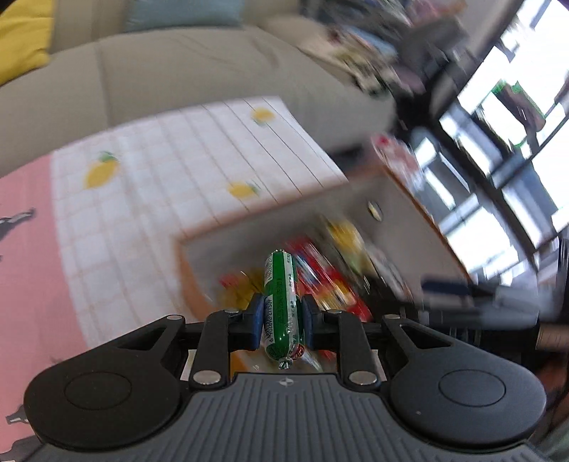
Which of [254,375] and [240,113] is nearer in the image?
[254,375]

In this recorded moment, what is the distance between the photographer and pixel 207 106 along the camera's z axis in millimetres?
475

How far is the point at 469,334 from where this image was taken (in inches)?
4.80

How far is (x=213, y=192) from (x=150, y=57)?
0.504m

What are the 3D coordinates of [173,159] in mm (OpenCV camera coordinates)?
(-177, -122, 377)

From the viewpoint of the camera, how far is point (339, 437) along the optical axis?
41 mm

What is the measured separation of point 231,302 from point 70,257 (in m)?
0.218

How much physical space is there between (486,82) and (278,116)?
1.910 meters

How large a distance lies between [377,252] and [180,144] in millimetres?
363

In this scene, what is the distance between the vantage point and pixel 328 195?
0.995ft

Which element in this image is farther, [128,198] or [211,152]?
[211,152]

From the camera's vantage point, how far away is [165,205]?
33.2 centimetres

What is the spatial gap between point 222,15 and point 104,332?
1036 millimetres

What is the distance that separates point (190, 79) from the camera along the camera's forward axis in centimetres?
50.1

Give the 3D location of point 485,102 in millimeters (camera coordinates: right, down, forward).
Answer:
(1486, -1001, 1359)

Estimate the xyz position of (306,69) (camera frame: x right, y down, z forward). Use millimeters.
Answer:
(64, -530, 716)

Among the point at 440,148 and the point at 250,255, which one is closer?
the point at 250,255

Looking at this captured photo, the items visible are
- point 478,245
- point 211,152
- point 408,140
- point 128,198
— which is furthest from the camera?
point 478,245

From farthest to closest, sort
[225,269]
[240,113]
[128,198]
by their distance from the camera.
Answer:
1. [240,113]
2. [128,198]
3. [225,269]

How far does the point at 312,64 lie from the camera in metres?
0.774

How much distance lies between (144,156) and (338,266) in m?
0.332

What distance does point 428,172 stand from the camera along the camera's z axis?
1860mm

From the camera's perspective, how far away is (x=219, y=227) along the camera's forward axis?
0.213m
